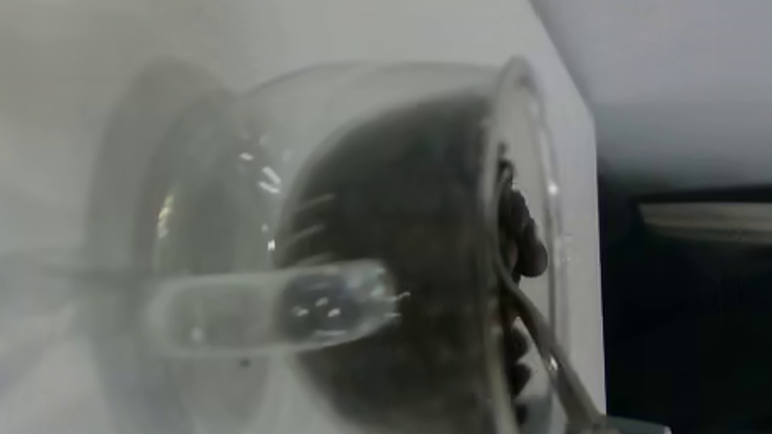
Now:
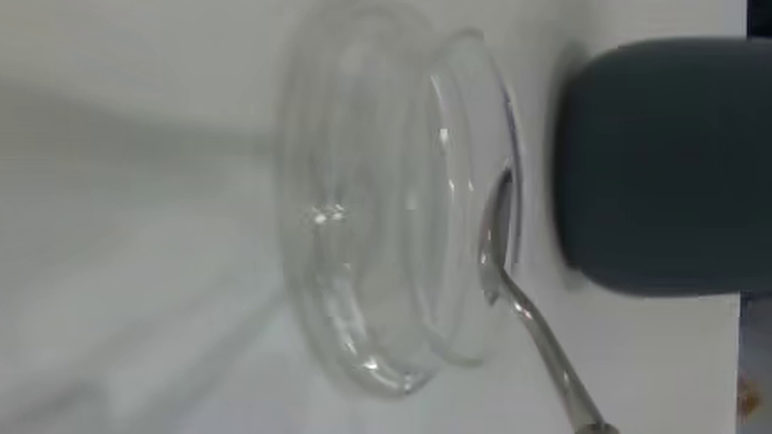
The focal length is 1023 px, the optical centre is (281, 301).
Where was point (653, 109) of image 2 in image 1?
out of view
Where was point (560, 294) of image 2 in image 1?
out of view
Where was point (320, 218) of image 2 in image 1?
out of view
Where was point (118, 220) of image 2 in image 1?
out of view
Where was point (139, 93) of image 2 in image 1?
out of view
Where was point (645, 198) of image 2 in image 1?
out of view
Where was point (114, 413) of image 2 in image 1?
out of view
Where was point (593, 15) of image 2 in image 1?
hidden
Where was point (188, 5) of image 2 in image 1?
out of view
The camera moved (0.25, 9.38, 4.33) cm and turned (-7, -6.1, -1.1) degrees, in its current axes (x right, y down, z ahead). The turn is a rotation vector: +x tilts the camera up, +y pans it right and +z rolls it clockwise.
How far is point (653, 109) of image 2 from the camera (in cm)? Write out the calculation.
Same point in image 1: out of view, so can't triangulate
Estimated depth ≈ 34.4 cm
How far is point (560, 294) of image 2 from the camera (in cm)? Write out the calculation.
Same point in image 1: out of view, so can't triangulate
Estimated depth ≈ 38.4 cm
